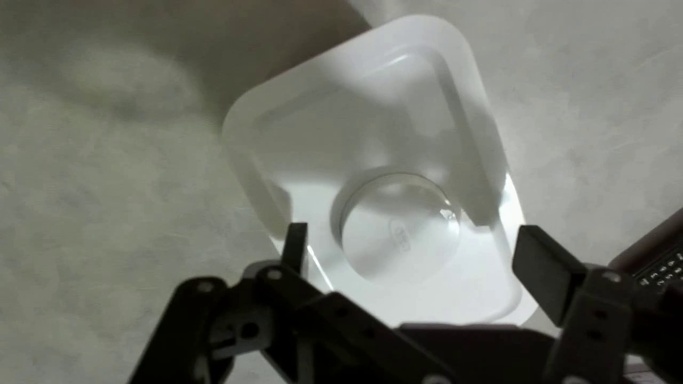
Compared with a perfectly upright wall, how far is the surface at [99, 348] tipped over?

90°

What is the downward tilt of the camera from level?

68°

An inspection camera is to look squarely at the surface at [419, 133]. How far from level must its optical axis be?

85°

